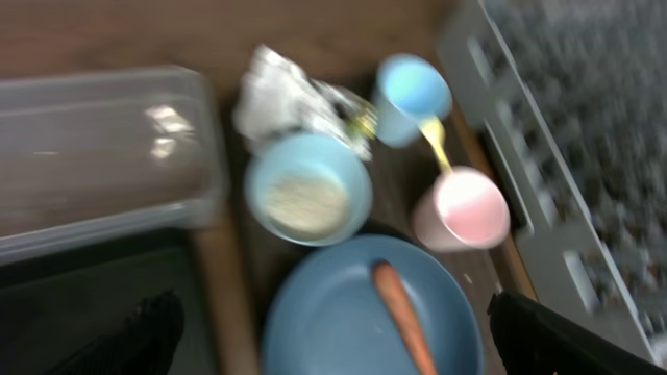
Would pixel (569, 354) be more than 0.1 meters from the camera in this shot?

No

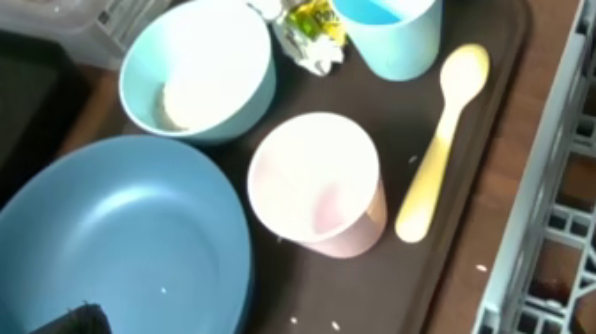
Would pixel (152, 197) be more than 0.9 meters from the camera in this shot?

No

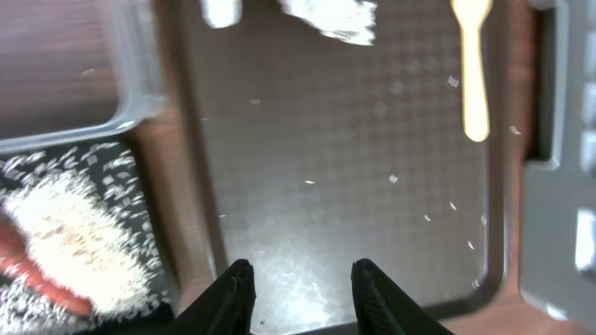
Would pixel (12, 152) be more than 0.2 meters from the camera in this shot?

Yes

